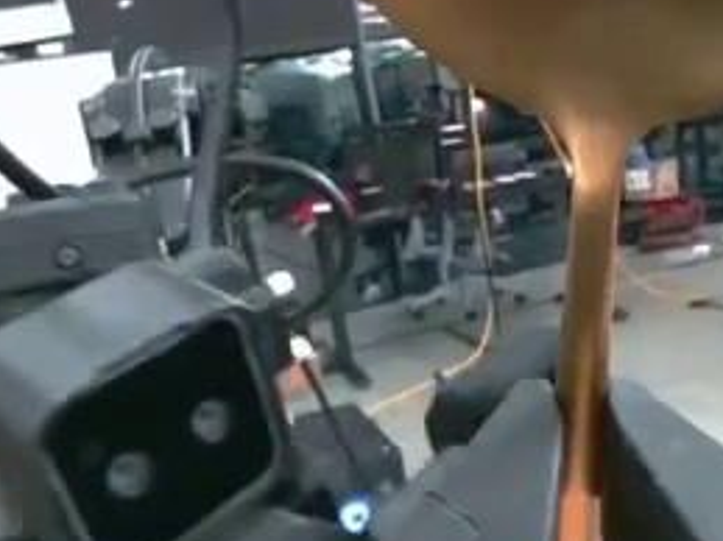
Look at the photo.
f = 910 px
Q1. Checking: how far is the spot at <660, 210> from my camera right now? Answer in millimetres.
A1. 5604 millimetres.

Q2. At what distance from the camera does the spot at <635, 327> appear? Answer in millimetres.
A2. 4229 millimetres.

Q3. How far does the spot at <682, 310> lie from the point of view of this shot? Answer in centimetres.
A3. 432.4 centimetres.

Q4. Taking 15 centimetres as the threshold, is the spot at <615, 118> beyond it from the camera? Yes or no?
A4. No.

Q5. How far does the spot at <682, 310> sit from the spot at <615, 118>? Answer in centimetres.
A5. 452.7 centimetres.

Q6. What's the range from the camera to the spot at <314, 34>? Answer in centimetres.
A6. 482.3 centimetres.

